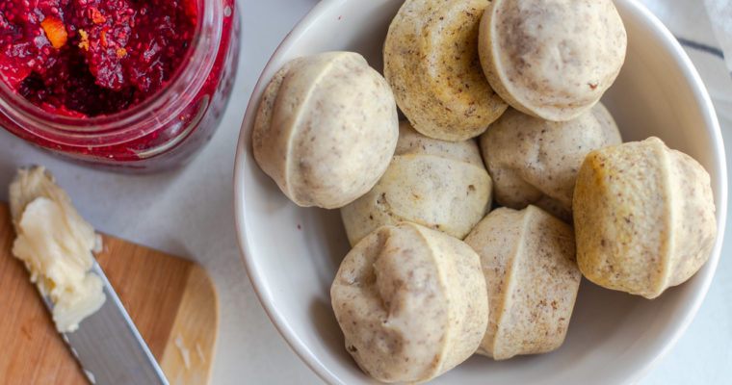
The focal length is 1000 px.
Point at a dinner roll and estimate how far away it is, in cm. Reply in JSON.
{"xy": [641, 218], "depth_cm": 30.4}
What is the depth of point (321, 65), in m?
0.311
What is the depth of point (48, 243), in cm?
38.0
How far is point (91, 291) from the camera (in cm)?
38.3
